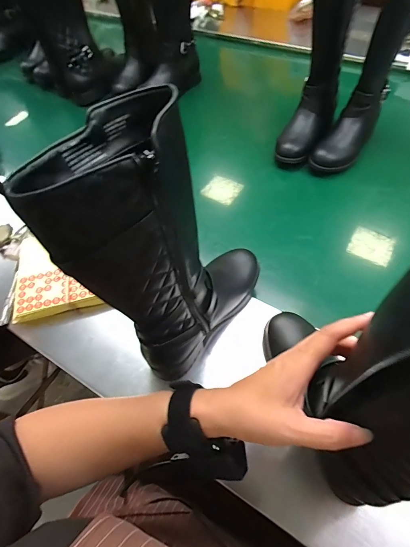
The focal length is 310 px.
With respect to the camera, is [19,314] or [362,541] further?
[19,314]

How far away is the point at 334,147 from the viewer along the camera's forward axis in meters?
0.66

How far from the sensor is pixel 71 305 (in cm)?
49.9

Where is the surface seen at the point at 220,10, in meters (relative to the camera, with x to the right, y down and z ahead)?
(0.056, -0.964, 1.162)

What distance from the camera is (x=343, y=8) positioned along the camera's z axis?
560 mm

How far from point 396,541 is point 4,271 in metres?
0.71

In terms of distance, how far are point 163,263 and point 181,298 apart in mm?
75

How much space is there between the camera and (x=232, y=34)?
1241 millimetres

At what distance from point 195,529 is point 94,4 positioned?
1.89m

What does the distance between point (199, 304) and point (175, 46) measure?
2.489 feet

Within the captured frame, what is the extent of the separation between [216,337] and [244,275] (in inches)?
4.23

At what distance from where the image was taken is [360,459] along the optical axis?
25.8 centimetres

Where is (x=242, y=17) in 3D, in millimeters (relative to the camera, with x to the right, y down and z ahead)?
(144, -978, 1212)

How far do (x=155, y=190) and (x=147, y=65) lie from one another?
3.007ft

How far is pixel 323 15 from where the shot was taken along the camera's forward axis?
555mm

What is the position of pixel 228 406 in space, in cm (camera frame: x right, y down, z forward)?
(2.0, 11.3, 26.2)

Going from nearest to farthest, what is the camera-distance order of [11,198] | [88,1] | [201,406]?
1. [11,198]
2. [201,406]
3. [88,1]

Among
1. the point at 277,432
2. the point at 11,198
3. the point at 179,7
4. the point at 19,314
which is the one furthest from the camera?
the point at 179,7

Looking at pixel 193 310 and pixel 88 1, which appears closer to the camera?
pixel 193 310

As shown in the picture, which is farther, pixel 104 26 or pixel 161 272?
pixel 104 26

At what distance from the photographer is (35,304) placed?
0.49m

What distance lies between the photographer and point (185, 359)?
1.390 ft

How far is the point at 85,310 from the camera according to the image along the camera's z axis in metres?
0.52
